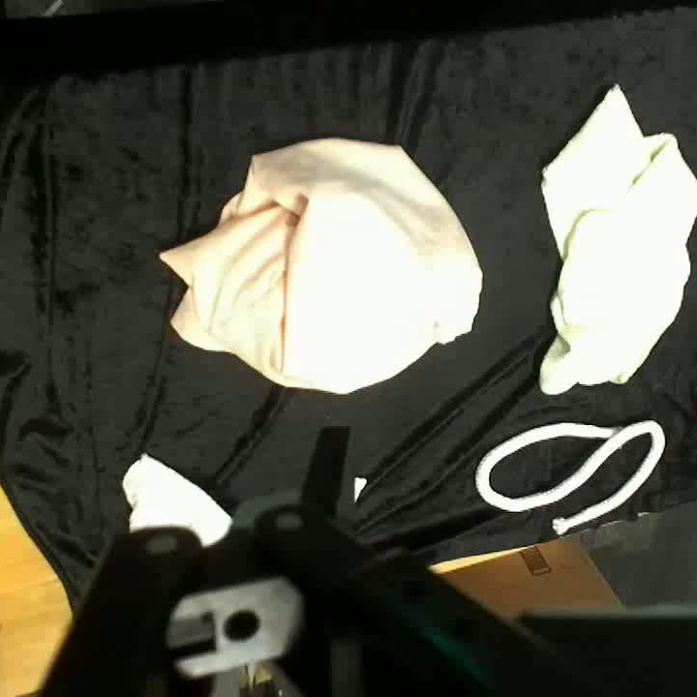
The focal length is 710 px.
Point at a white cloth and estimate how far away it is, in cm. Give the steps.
Location: (622, 190)
Edges: (556, 240), (687, 241)
Size in pixels = √((687 - 556)² + (241 - 240)²) = 131 px
Actual size ≈ 11.5 cm
Distance from the camera = focal length · actual size / size in pixels = 710 · 11.5 / 131 = 62.3 cm
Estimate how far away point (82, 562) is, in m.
0.70
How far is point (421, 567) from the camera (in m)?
0.10
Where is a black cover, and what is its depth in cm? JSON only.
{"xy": [24, 185], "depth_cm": 50.4}
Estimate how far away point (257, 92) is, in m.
0.52
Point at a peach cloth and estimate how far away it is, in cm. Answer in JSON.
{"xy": [329, 274], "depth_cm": 52.5}
